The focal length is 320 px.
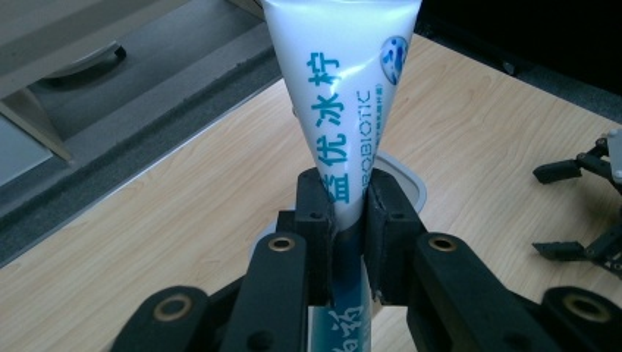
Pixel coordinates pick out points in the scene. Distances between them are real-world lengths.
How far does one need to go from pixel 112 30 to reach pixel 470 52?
4.737ft

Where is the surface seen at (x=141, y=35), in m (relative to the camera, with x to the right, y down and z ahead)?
(-0.944, -0.781, 1.757)

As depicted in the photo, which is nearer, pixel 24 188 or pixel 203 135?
pixel 203 135

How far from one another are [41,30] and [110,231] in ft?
3.387

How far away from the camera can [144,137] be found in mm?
1336

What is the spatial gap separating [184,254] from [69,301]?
5.29 inches

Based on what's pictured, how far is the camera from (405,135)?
0.434 meters

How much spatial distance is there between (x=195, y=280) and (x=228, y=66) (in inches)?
53.83

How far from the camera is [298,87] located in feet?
0.251

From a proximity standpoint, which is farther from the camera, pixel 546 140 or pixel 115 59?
pixel 115 59

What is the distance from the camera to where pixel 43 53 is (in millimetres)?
1064

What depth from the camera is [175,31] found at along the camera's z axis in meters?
1.746

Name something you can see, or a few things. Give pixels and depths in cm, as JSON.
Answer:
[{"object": "tube", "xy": [345, 110], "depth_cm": 7.7}]

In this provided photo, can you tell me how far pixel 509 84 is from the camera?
18.36 inches

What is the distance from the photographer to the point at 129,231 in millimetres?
399

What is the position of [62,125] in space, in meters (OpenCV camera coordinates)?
(-1.127, -0.230, 1.429)

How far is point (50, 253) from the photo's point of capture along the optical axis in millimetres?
394

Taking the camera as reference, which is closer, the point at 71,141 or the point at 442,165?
the point at 442,165
